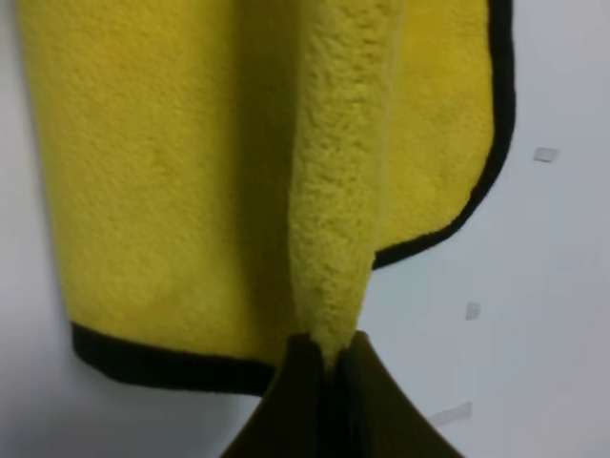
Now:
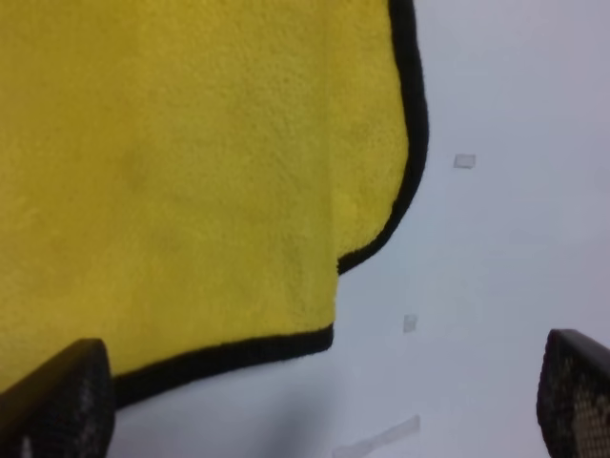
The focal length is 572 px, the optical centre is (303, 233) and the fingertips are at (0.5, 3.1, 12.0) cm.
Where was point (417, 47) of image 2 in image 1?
[512, 37]
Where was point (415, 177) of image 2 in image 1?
[496, 166]
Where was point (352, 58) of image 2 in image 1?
[447, 42]
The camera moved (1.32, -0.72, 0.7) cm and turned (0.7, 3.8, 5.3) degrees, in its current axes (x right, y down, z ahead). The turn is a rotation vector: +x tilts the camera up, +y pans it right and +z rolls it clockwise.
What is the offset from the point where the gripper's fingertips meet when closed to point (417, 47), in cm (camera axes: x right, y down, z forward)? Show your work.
Same point in image 1: (512, 37)
Lens distortion: small
Corrected for the turn = (512, 37) rotated by (-0.7, -3.8, -5.3) degrees = (451, 32)
Disparity in x = 451 - 417 = 34 px
Pixels from centre = 451 - 303 = 148 px
Depth = (focal length * move right - pixels from centre * move ahead) / disparity = (572 * 1.32 - 148 * 0.7) / 34 = (755.04 - 103.6) / 34 = 651.44 / 34 = 19.2 cm
Right of the camera = (x - centre x) * depth / focal length = (417 - 303) * 19.2 / 572 = 3.8 cm
Down from the camera = (y - centre y) * depth / focal length = (47 - 233) * 19.2 / 572 = -6.2 cm
From the fingertips = (right, down, depth) - fingertips = (3.8, -6.2, 19.2) - (0.5, 3.1, 12.0) = (3.3, -9.3, 7.2) cm
Would closing now pinch that exact spot? no
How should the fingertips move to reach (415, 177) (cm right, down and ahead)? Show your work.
Same point in image 1: (496, 166)
Lens distortion: small
Corrected for the turn = (496, 166) rotated by (-0.7, -3.8, -5.3) degrees = (448, 159)
Disparity in x = 448 - 415 = 33 px
Pixels from centre = 448 - 303 = 145 px
Depth = (focal length * move right - pixels from centre * move ahead) / disparity = (572 * 1.32 - 145 * 0.7) / 33 = (755.04 - 101.5) / 33 = 653.54 / 33 = 19.8 cm
Right of the camera = (x - centre x) * depth / focal length = (415 - 303) * 19.8 / 572 = 3.9 cm
Down from the camera = (y - centre y) * depth / focal length = (177 - 233) * 19.8 / 572 = -1.9 cm
From the fingertips = (right, down, depth) - fingertips = (3.9, -1.9, 19.8) - (0.5, 3.1, 12.0) = (3.4, -5.0, 7.8) cm
Would closing now pinch that exact spot? no
